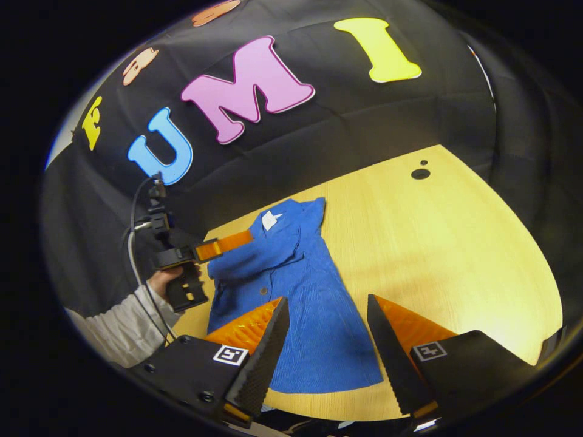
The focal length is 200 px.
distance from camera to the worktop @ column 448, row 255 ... 25.4 centimeters
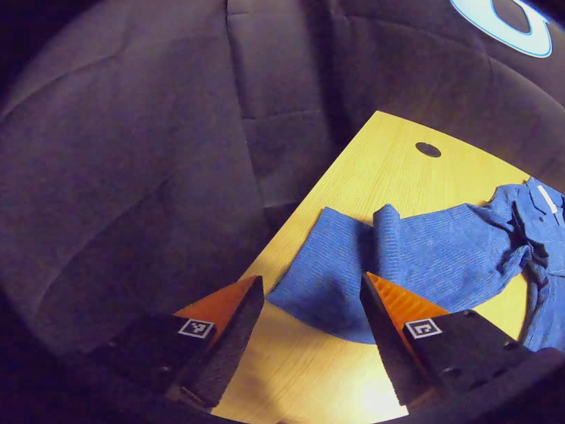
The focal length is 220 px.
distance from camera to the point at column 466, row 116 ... 32.4 centimeters
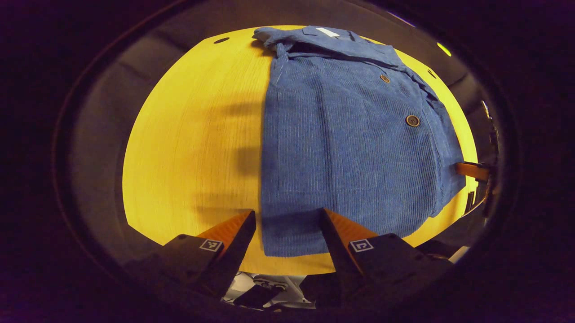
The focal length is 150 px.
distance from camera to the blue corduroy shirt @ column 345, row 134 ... 16.2 centimeters
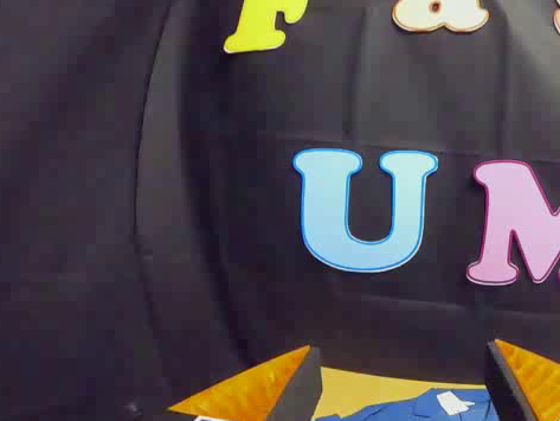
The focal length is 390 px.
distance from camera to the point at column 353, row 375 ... 90.7 centimeters
